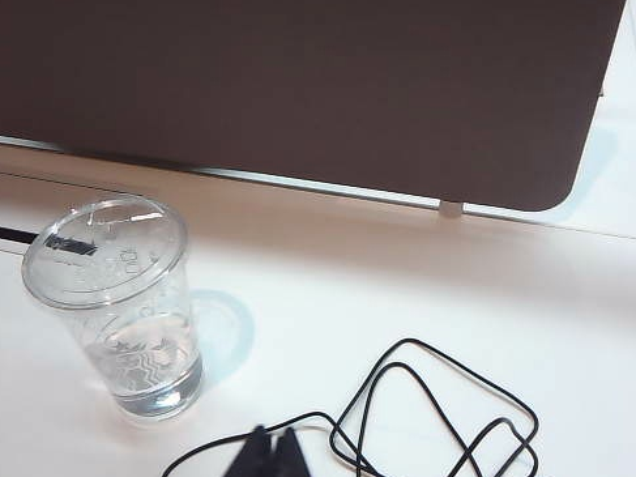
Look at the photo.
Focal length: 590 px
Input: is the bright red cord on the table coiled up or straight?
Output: the cord is actually black, not red, and it's loosely looped.
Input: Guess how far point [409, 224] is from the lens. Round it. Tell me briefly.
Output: It's 58 centimeters away.
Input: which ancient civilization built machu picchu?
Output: the inca
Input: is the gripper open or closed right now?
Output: looks closed
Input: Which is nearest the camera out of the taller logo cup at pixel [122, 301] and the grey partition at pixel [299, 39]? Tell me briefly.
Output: Looks like the taller logo cup.
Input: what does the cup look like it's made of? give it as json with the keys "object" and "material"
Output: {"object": "cup", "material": "clear plastic"}
